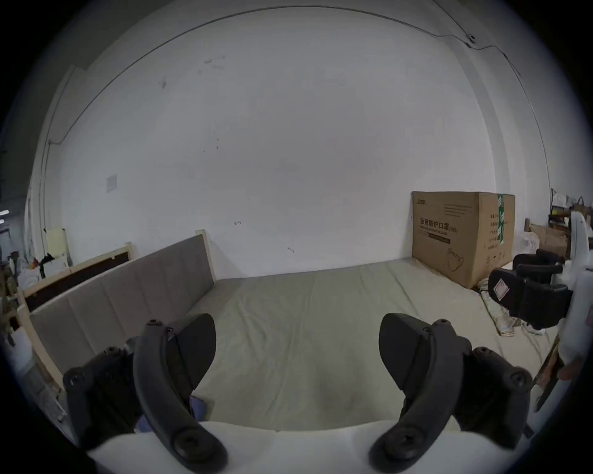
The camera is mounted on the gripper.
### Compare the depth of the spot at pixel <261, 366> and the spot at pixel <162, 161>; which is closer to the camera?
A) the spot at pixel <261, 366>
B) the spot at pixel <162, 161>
A

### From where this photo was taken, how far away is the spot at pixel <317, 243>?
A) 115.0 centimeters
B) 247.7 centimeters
A

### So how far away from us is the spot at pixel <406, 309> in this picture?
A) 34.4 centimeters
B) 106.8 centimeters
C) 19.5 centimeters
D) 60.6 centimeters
D

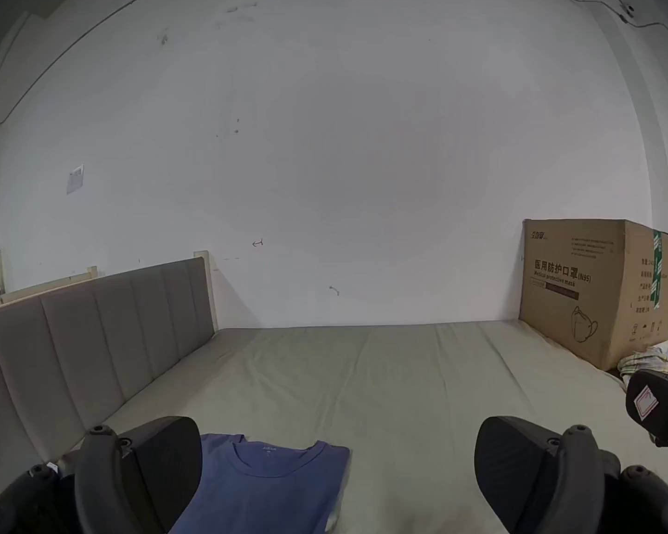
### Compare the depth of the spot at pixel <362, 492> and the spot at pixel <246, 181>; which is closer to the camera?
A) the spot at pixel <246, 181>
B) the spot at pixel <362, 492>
B

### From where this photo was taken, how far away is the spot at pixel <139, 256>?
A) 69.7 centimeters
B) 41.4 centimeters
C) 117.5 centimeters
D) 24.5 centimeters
C

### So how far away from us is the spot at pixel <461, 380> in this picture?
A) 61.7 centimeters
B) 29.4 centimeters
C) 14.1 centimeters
A

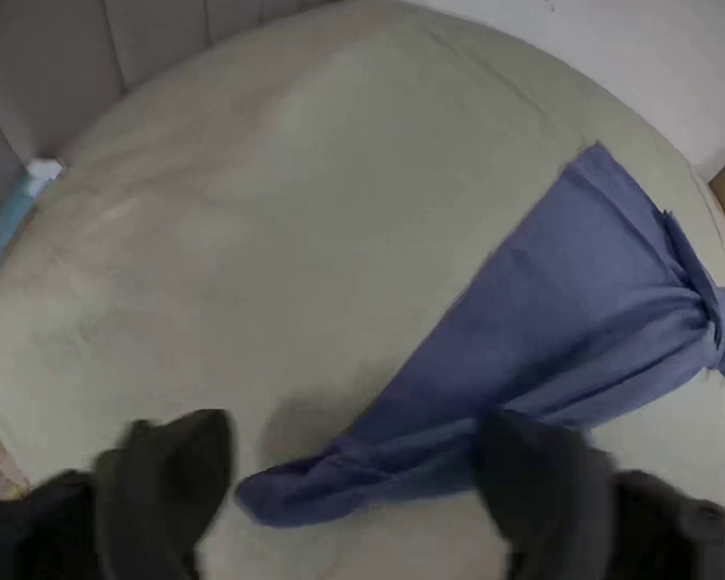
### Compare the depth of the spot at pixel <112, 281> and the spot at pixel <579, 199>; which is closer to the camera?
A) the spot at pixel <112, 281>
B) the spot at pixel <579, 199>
A

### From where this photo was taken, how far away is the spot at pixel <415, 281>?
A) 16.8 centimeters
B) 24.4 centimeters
A

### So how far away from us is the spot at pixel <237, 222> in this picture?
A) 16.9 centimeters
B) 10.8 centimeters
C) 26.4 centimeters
A

